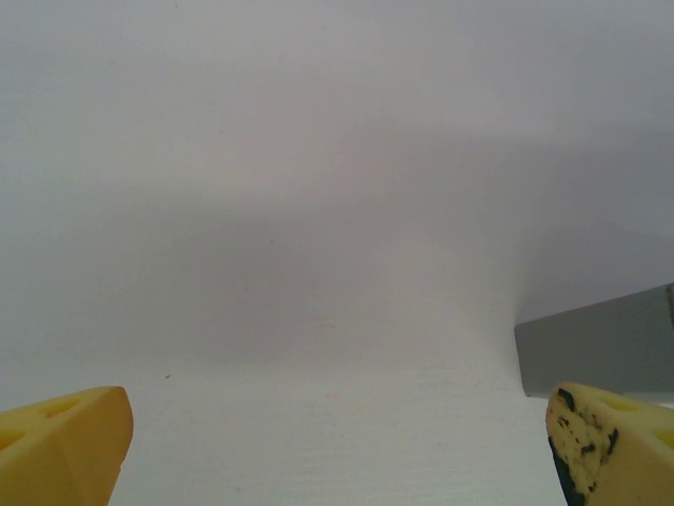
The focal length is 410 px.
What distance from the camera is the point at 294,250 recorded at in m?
0.24

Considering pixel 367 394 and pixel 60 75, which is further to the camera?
pixel 60 75

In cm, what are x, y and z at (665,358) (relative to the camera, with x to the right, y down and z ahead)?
(13.0, 4.1, 16.0)

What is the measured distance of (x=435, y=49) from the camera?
1.038 feet

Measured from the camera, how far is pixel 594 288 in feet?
0.88

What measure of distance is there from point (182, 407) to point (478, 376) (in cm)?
16.3

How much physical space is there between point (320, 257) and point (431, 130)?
0.13 m

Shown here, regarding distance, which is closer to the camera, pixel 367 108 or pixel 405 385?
pixel 405 385

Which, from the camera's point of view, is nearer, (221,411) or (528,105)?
(221,411)

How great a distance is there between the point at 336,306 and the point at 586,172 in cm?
21.4

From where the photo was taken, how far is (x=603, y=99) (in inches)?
12.94

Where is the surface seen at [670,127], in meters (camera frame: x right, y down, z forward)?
(0.273, -0.102, 0.331)

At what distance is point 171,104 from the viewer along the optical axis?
0.26 m

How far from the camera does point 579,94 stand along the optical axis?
32.6 centimetres

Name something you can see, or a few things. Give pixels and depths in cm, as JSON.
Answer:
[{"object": "box", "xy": [600, 342], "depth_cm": 18.9}]

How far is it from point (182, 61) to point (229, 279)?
0.15m

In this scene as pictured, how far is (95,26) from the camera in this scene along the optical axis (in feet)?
0.89

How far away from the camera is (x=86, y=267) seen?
8.71 inches
